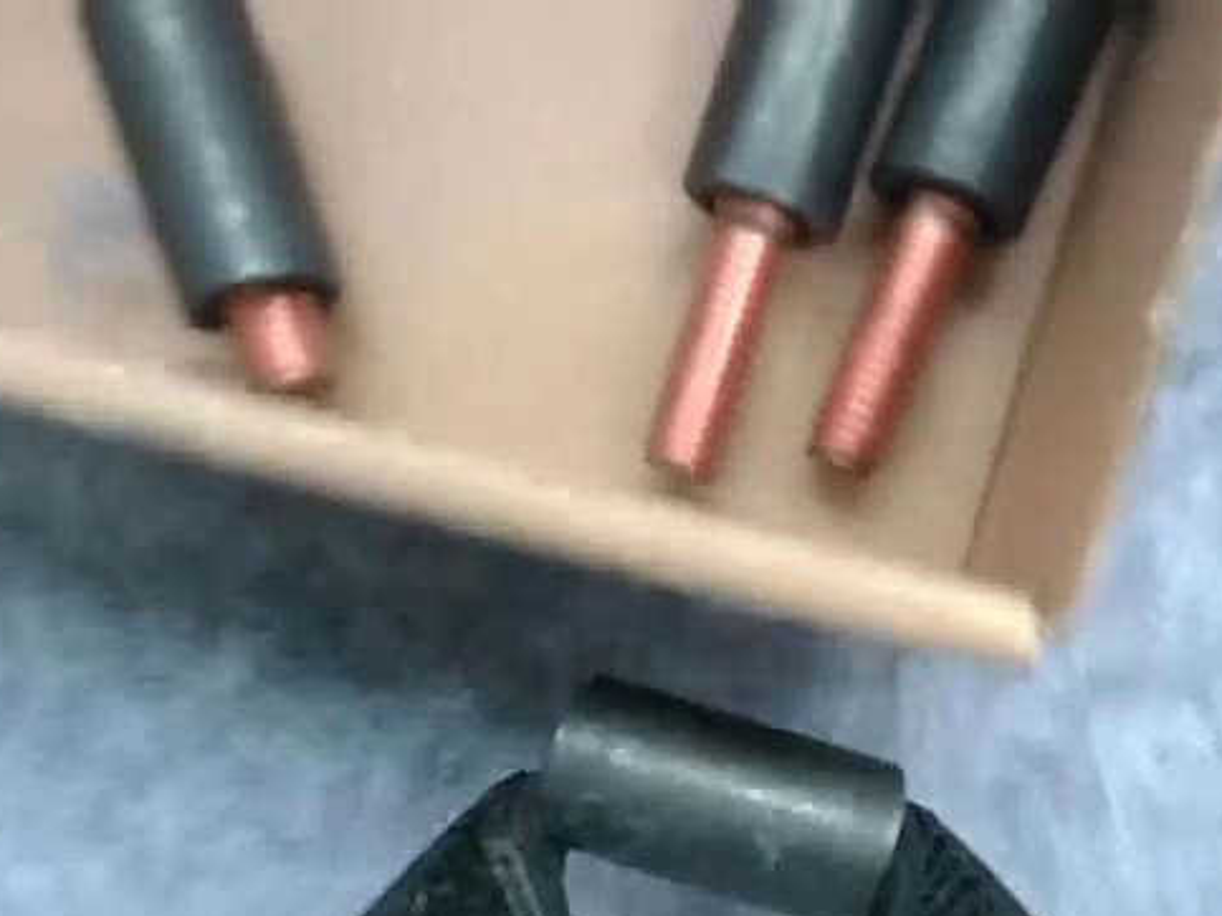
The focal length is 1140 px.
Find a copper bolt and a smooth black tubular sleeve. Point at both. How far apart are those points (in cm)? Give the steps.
Copper bolt: pixel (937, 234), depth ≈ 12.3 cm
Smooth black tubular sleeve: pixel (183, 64), depth ≈ 11.9 cm
Difference across the image ≈ 8.1 cm
Depth difference = 12.3 - 11.9 = 0.4 cm
Total distance = √(difference across the image² + depth difference²) = √(8.1² + 0.4²) = 8.1 cm
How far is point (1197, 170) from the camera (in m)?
0.087
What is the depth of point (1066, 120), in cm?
12.1
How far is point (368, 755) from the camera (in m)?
0.142
